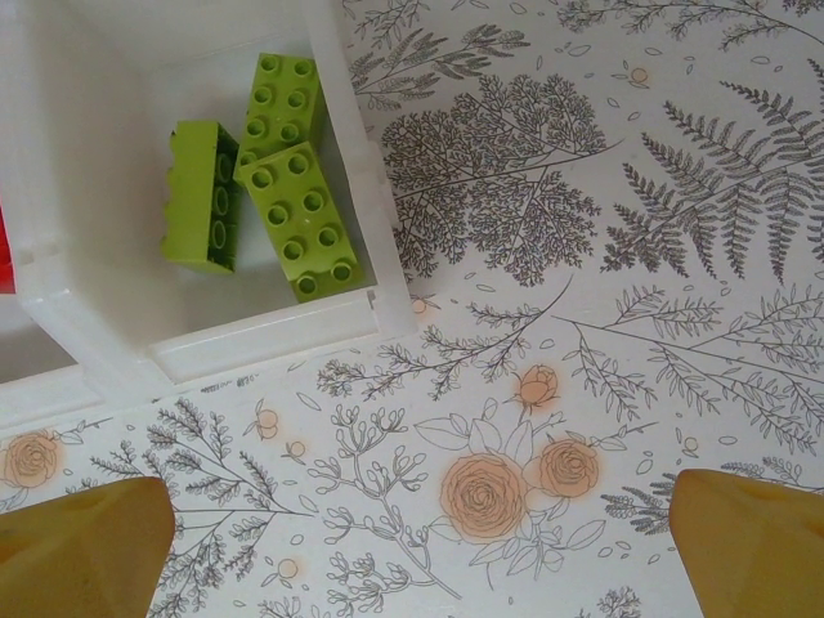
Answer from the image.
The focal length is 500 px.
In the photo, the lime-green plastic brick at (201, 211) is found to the left of the gripper.
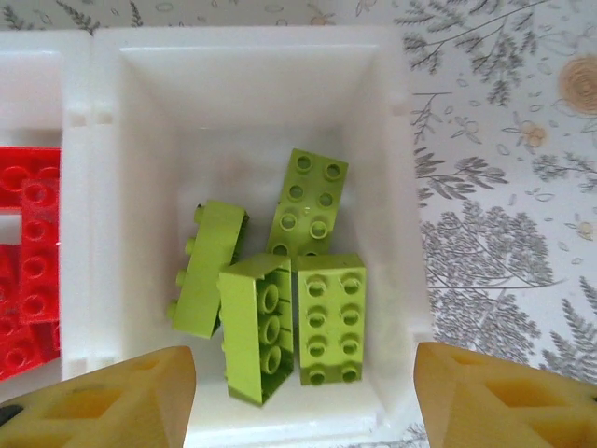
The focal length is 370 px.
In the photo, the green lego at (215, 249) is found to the left of the gripper.
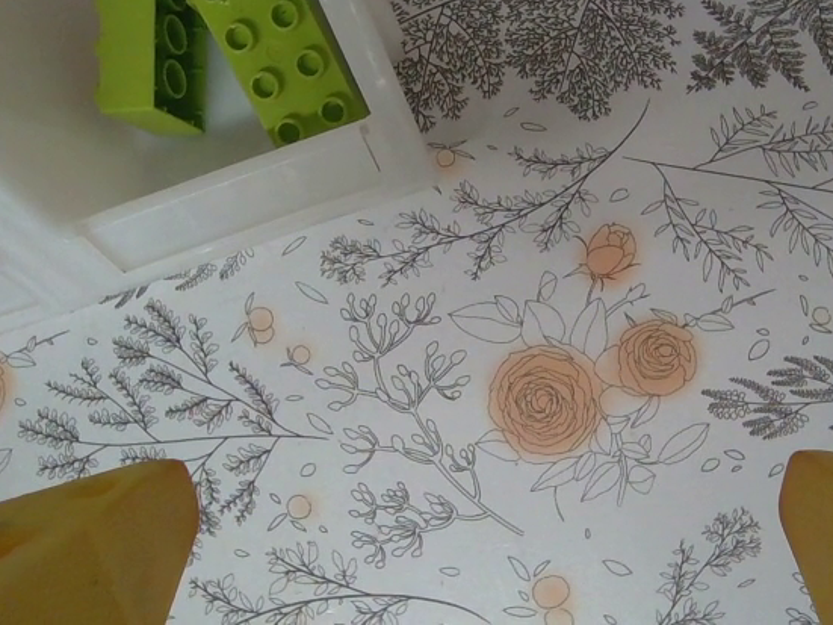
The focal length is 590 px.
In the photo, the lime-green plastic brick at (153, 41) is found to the left of the gripper.
